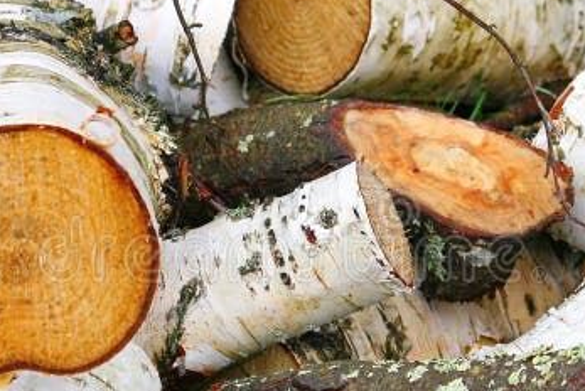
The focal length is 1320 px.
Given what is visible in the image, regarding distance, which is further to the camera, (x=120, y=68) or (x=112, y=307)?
(x=120, y=68)

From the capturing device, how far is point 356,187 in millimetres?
2505

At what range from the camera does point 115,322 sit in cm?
226

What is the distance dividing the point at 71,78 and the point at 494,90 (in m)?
1.55

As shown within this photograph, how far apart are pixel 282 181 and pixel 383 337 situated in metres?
0.40

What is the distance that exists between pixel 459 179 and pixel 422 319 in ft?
1.04

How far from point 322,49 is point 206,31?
372 mm

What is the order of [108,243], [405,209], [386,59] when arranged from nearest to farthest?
[108,243] → [405,209] → [386,59]

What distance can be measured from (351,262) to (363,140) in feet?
1.32

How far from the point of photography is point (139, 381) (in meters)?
2.55

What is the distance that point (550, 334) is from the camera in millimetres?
2551

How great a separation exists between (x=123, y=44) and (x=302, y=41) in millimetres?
558

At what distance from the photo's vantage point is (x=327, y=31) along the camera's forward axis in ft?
10.8

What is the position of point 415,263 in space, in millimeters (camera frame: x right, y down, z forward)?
(263, 146, 2819)

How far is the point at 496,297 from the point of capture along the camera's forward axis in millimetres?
2988

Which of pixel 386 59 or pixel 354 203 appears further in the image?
pixel 386 59

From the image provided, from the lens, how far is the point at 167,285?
2.70 meters

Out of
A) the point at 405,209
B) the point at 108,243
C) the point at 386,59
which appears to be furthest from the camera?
the point at 386,59

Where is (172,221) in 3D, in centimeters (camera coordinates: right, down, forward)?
(-25, 6, 278)

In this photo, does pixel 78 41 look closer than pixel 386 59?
Yes

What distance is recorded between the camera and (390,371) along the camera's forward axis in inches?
92.9

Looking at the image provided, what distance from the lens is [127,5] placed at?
3.08 metres

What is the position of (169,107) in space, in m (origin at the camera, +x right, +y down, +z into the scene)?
(-0.29, -0.21, 3.16)
